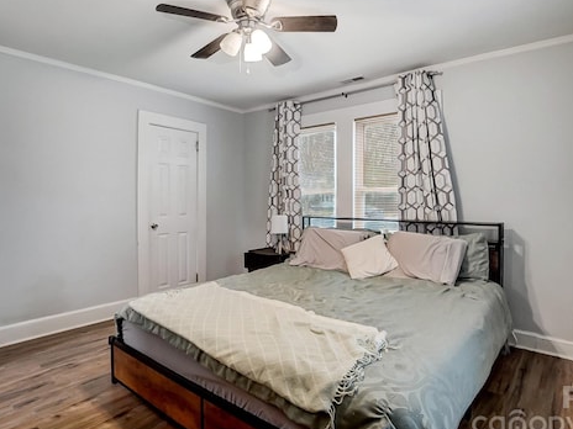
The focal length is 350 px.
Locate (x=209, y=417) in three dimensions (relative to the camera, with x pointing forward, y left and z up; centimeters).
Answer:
(175, 37, -98)

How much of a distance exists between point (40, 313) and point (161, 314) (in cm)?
192

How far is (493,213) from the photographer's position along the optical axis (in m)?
2.99

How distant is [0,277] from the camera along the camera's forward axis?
301cm

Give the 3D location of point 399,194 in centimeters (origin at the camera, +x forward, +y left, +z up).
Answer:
(337, -111, 21)

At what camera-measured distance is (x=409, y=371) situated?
1420 millimetres

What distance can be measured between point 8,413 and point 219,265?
2754 millimetres

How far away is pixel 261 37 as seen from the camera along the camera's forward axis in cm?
205

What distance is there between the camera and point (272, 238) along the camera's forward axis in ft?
14.7

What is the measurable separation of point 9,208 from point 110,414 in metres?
2.02

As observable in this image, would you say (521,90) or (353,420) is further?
(521,90)

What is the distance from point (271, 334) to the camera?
5.65 feet

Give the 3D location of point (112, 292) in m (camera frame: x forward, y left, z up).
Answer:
(3.72, 1.80, -0.81)

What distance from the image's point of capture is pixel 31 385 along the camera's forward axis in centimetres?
246

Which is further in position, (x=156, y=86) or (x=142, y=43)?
(x=156, y=86)

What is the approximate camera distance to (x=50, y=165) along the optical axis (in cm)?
322

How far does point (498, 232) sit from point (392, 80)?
175 centimetres

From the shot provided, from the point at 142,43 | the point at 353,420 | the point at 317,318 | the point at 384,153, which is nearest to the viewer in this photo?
the point at 353,420

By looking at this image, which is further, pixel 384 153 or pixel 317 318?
pixel 384 153

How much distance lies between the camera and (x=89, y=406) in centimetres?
221

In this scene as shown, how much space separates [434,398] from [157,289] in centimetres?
340

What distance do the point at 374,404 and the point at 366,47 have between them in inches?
102

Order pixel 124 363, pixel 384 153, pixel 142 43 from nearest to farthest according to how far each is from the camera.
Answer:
pixel 124 363 → pixel 142 43 → pixel 384 153
